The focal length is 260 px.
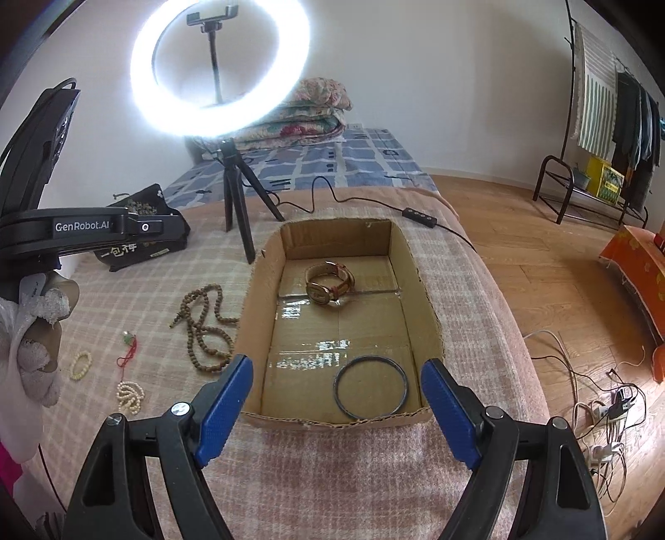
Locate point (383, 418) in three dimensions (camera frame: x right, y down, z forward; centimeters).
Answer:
(3.4, 8.9, 15.7)

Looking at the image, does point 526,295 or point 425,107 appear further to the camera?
point 425,107

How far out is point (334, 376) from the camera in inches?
9.60

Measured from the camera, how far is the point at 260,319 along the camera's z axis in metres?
0.265

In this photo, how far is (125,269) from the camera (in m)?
0.416

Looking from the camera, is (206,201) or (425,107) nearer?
(206,201)

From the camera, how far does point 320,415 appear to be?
21.5cm

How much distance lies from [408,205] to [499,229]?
855mm

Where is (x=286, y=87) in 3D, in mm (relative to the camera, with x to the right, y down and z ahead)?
(-63, -270, 261)

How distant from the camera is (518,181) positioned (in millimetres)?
1454

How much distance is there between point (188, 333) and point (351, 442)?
0.778ft

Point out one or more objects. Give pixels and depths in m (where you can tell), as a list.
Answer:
- cardboard box (417, 284): 0.261 m
- pale bead bracelet (81, 364)
- brown bead necklace (204, 328)
- brown-strapped watch (329, 283)
- red-corded green charm (128, 340): 0.286 m
- black tripod (240, 206): 0.374 m

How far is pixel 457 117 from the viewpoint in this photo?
1229mm

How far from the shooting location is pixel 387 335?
0.904 ft

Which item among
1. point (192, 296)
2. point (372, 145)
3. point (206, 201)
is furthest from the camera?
point (372, 145)

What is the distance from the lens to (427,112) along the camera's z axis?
4.084 ft

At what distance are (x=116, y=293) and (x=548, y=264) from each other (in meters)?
1.474

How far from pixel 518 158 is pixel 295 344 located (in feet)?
6.623
